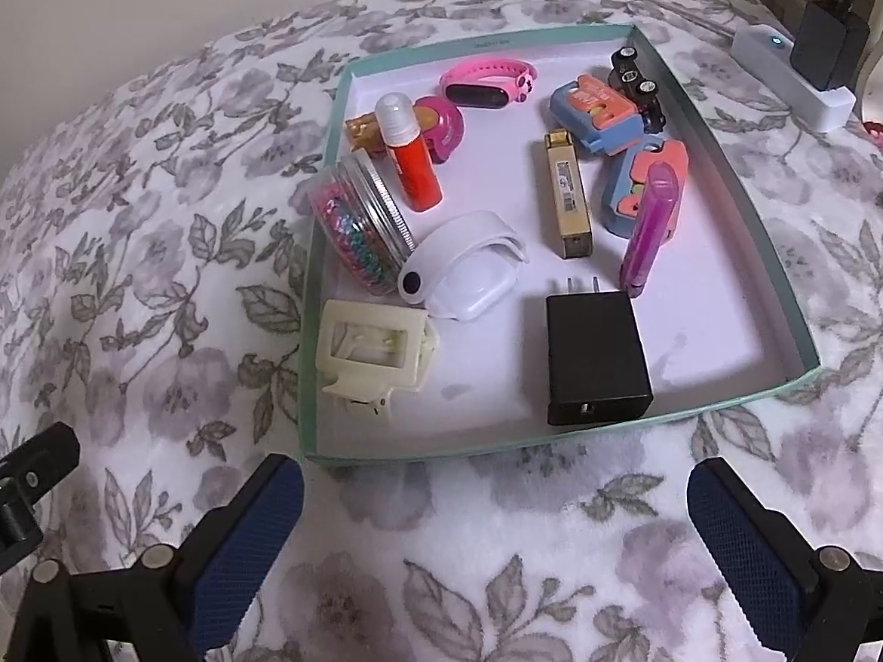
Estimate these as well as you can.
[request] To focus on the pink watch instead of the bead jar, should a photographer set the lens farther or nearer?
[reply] farther
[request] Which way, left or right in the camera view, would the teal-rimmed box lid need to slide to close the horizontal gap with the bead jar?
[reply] left
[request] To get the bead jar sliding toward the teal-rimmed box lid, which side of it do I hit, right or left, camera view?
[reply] left
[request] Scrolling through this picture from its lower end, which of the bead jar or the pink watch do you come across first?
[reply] the bead jar
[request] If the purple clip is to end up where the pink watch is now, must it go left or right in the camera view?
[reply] left
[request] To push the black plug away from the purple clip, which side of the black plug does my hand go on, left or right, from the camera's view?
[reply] left
